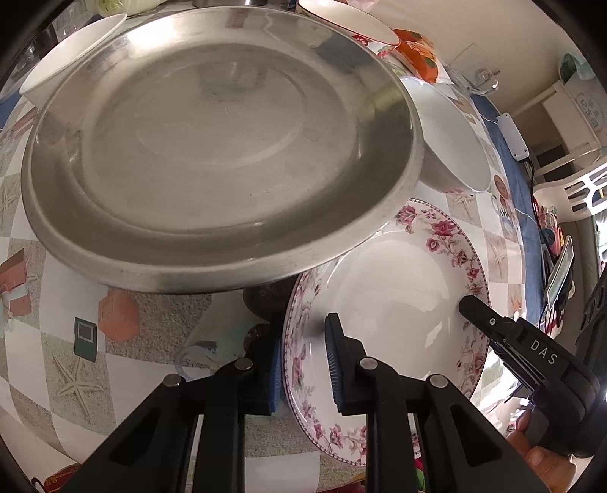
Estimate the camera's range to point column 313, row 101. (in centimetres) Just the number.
12.6
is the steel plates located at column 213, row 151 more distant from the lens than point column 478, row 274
No
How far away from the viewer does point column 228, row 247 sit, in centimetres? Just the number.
8.8
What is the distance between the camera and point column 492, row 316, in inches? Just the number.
4.9
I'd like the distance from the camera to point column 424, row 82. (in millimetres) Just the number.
140
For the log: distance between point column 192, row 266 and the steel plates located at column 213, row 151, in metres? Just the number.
0.073
